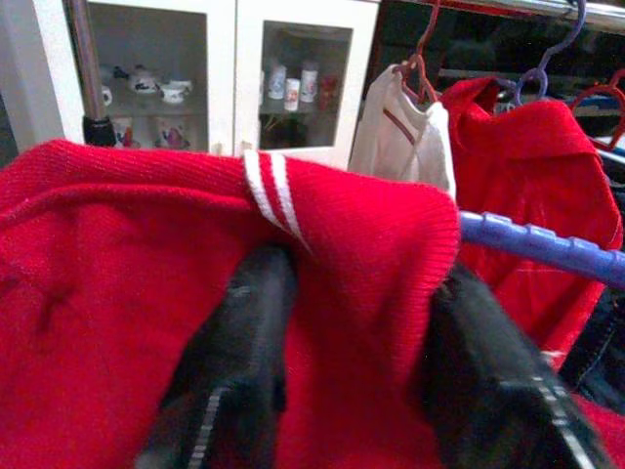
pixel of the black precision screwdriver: Black precision screwdriver not found.
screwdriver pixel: Not in view.
